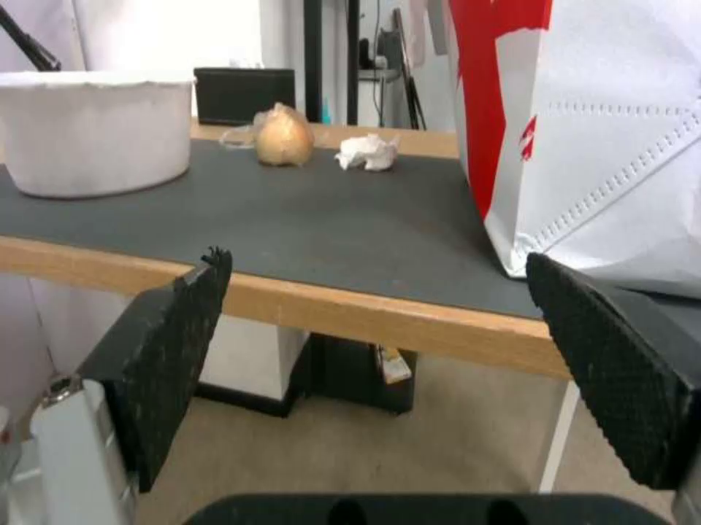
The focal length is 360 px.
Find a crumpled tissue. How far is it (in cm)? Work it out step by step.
Pixel: (366, 152)
Edge pixels: (336, 153), (396, 153)
Apparent size = 396 - 336 = 60 px
Real size ≈ 9.3 cm
Depth = focal length · real size / apparent size = 360 · 9.3 / 60 = 55.8 cm
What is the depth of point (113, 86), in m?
0.36
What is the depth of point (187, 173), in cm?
50.8
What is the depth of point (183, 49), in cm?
93.7
